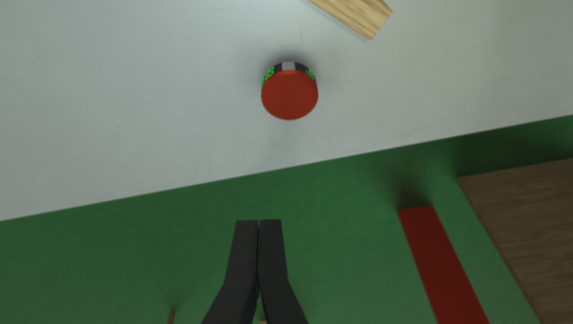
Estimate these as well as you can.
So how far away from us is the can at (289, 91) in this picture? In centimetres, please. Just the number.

45.2

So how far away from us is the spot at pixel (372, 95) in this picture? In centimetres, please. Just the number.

50.1

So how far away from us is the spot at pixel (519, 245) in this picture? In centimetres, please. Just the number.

147.7

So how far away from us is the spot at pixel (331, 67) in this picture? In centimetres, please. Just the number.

46.6

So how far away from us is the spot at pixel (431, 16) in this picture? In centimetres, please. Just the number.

42.1

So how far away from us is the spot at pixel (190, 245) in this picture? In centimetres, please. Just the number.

222.5

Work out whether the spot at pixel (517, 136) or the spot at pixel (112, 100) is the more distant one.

spot at pixel (517, 136)

